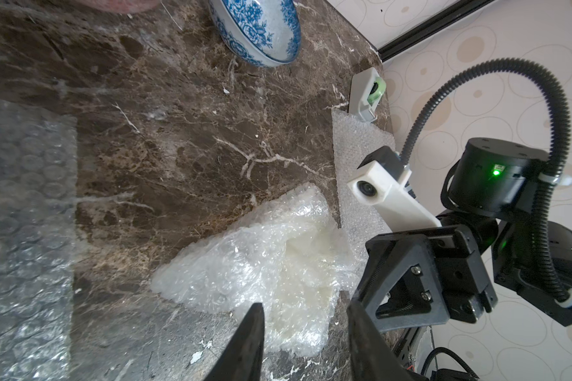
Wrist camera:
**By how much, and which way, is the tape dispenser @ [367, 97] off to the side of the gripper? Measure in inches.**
5 to the right

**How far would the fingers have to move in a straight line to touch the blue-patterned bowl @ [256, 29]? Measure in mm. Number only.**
310

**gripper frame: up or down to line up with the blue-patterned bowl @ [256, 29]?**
up

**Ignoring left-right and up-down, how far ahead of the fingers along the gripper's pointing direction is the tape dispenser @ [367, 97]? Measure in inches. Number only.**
17

